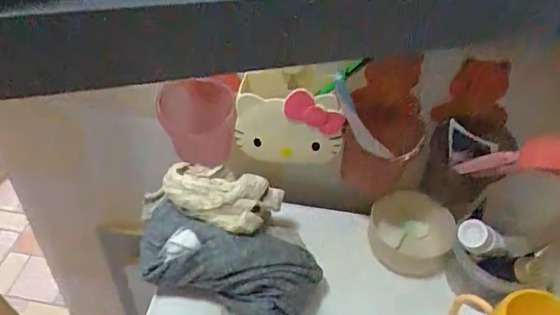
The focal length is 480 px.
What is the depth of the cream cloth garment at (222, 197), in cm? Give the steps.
Endpoints: (158, 189), (280, 208)
Actual size ≈ 14.2 cm
Size in pixels = sqrt((280 - 158)^2 + (208 - 189)^2) = 123 px
Depth = focal length * actual size / size in pixels = 480 * 14.2 / 123 = 55.4 cm
